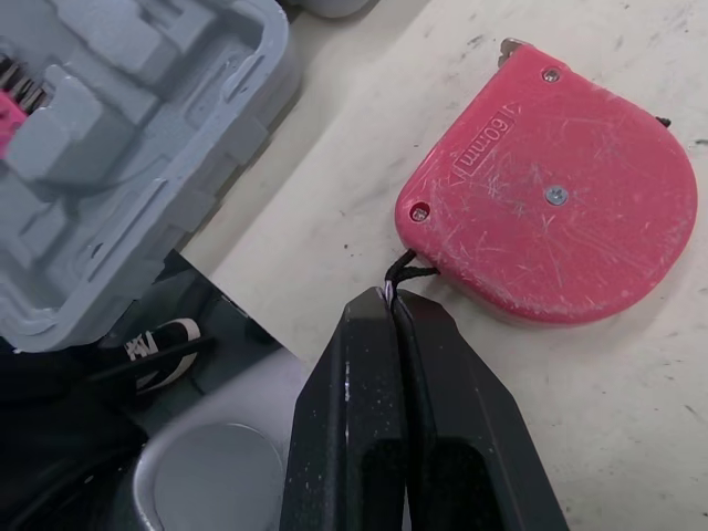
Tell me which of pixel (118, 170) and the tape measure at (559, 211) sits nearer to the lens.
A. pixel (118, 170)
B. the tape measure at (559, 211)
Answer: B.
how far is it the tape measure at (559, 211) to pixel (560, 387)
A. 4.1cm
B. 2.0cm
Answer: A.
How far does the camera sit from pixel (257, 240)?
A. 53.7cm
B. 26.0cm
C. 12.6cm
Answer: C.
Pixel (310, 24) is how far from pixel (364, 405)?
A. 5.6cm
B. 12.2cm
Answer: B.
